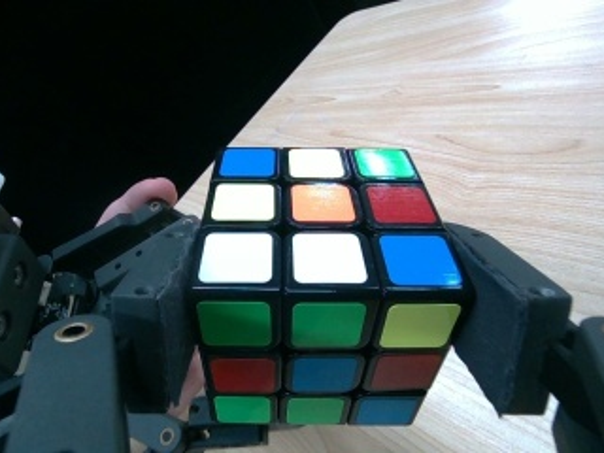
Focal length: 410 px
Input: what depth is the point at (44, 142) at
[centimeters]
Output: 88.0 centimeters.
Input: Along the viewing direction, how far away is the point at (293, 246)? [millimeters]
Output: 84 millimeters.
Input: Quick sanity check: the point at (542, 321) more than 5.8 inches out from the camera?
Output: No.
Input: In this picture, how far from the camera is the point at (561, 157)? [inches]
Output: 10.2 inches.
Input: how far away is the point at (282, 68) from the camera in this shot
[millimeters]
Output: 1237 millimeters.
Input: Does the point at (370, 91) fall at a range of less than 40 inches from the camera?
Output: Yes.
